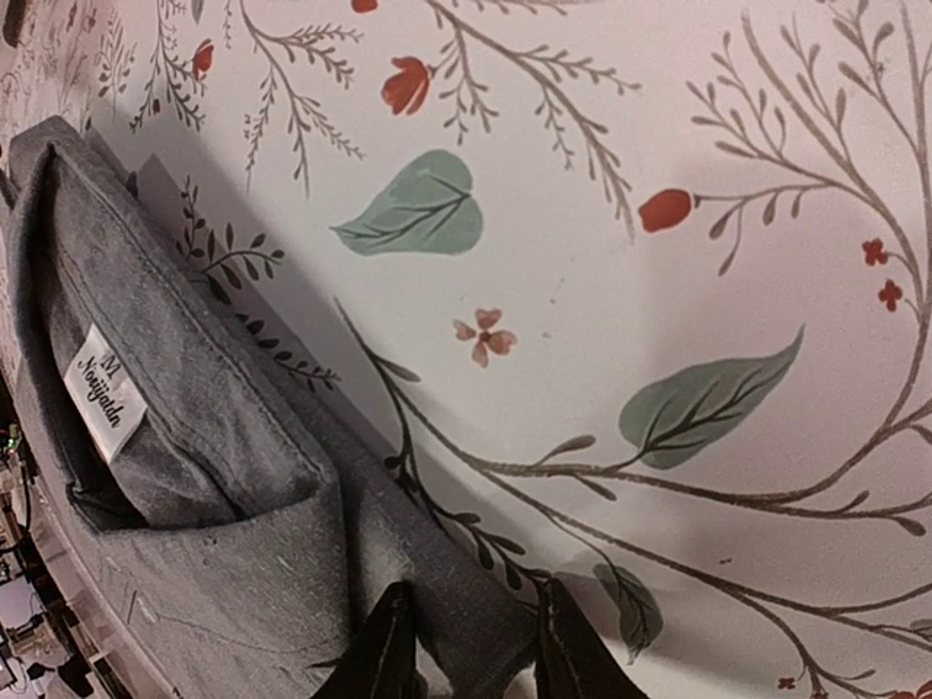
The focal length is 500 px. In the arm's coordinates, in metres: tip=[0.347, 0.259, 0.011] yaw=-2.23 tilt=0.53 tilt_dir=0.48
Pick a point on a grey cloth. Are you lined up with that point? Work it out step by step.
Grey cloth: at (243, 532)
Spot straight below the gripper: (475, 601)
Offset right in the picture ≈ -0.040 m
Offset up in the picture ≈ 0.017 m
Picture right, in the arm's axes = (cos(yaw), sin(yaw)) = (cos(-2.23), sin(-2.23)) = (-0.612, -0.790)
Picture up, in the arm's axes = (-sin(yaw), cos(yaw)) = (0.790, -0.612)
Move = offset right × picture right + offset up × picture up = -0.040 × (-0.612, -0.790) + 0.017 × (0.790, -0.612) = (0.038, 0.021) m
Goal = tip + move = (0.347, 0.259) + (0.038, 0.021) = (0.385, 0.280) m
Length of the move = √(0.038² + 0.021²) = 0.043 m
Lined up (within 0.02 m)? 0.043 ≥ 0.02, so no
